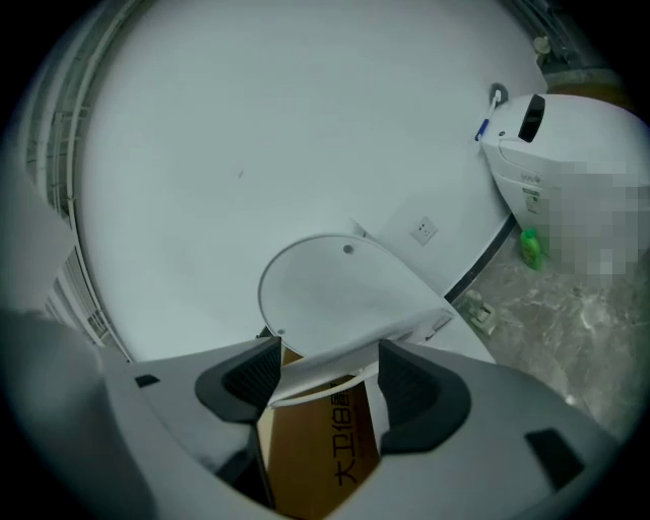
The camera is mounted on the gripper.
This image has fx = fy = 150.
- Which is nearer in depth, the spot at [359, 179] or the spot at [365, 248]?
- The spot at [365, 248].
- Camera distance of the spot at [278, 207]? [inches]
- ~17.5 inches.
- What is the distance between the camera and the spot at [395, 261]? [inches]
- ~10.5 inches.
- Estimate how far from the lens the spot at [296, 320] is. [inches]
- ~13.5 inches.
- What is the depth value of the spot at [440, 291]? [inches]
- ~24.0 inches.
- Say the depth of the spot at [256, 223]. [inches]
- ~18.4 inches.
